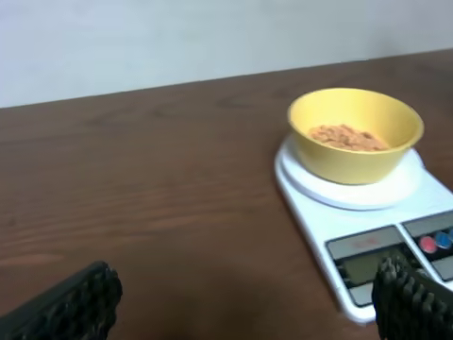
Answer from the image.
> Checking: how far is the bowl seen at (356, 133) from my camera right now?
(a) 1.19 m
(b) 0.33 m
(c) 0.62 m
(d) 0.17 m
b
> the bowl seen at (356, 133) how wide
(a) 0.10 m
(b) 0.31 m
(c) 0.52 m
(d) 0.18 m
a
